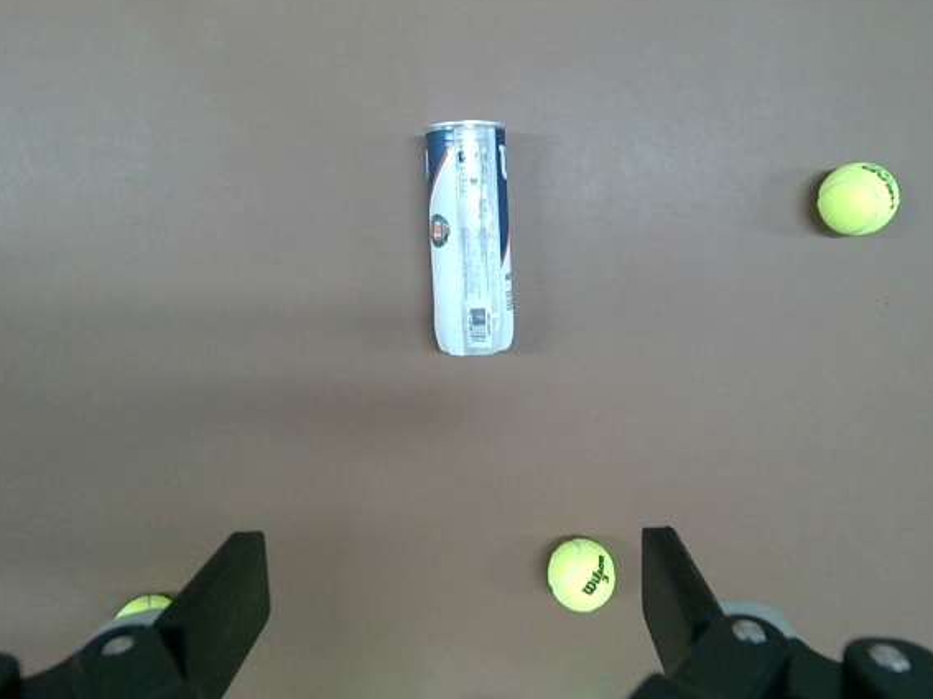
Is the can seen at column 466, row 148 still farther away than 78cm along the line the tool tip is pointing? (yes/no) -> no
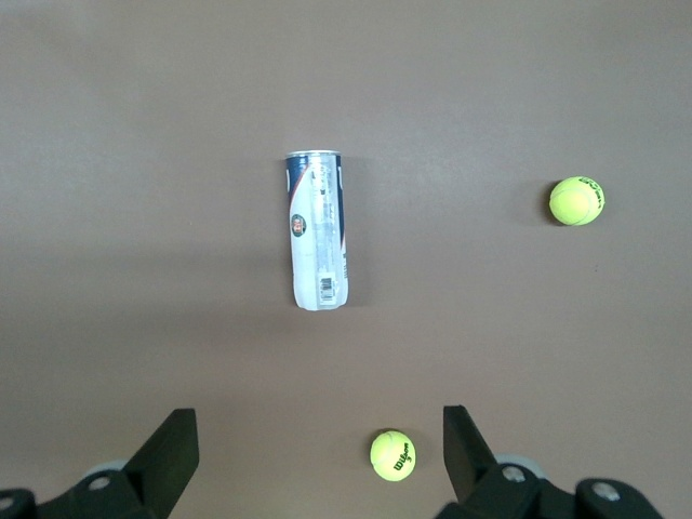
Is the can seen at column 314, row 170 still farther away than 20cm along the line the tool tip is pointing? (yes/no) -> yes
